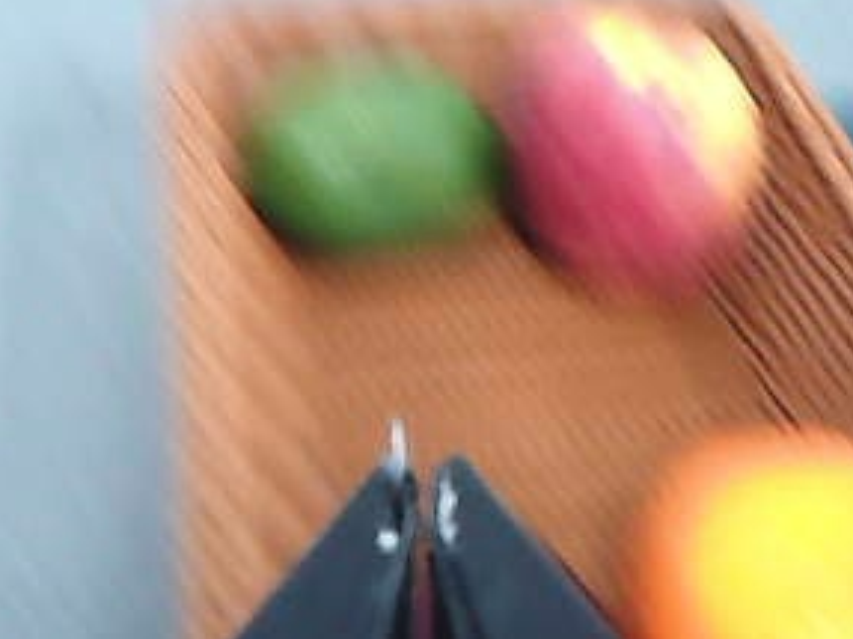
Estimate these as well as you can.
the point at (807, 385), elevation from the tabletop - 0.024 metres
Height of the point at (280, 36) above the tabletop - 0.057 metres
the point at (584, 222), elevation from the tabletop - 0.047 metres
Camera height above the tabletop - 0.302 metres
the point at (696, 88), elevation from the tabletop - 0.081 metres
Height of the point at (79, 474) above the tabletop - 0.000 metres
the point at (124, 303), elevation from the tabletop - 0.000 metres
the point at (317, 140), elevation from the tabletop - 0.062 metres
